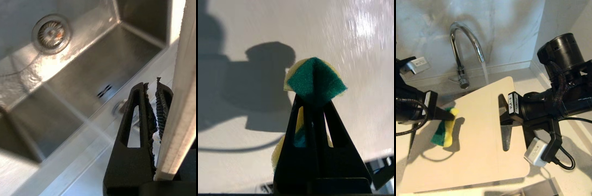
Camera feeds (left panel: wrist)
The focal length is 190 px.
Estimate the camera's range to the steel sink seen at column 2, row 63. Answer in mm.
520 millimeters
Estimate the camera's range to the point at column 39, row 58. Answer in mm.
578 millimeters
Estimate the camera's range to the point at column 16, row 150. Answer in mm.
483 millimeters
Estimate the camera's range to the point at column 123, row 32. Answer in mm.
664 millimeters
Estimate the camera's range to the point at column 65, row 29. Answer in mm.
574 millimeters
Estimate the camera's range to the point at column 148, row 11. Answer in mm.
547 millimeters
